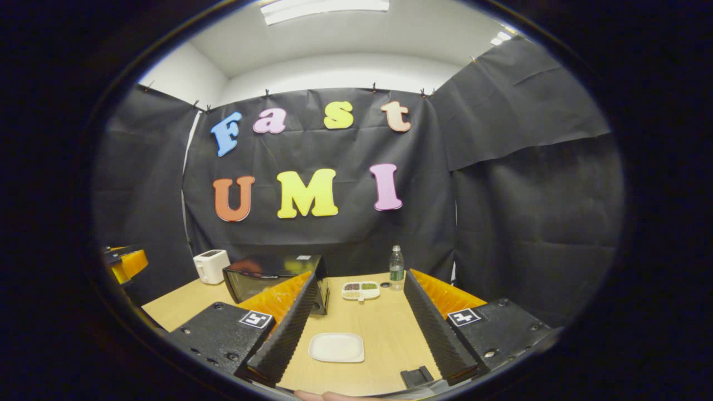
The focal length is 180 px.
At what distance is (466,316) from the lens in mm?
62

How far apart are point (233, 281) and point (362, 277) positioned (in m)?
0.602

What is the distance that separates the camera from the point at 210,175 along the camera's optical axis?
2.916 ft

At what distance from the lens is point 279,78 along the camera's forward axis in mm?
1072

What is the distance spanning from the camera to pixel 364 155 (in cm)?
106.2

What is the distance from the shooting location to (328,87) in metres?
1.134

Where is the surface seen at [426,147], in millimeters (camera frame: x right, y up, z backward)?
(466, 438, -1089)

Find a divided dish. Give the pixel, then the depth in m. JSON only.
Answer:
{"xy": [361, 290], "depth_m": 0.668}

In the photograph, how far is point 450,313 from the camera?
0.228 ft

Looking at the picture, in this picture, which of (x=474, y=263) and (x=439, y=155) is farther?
(x=439, y=155)

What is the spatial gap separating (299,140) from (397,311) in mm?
1149

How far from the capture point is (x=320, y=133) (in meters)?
1.054

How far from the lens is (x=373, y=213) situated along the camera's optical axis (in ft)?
3.303

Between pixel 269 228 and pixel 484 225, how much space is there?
1185 mm

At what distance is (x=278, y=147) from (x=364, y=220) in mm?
741

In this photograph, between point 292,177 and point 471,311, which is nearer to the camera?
point 471,311

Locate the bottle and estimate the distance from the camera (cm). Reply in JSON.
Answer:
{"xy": [396, 268], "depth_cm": 64.6}

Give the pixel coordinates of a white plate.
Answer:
(336,347)

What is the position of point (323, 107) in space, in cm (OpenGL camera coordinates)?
(-24.5, 77.5, -107.6)

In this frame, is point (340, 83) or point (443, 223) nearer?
point (443, 223)

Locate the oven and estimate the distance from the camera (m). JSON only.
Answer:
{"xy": [267, 278], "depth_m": 0.460}
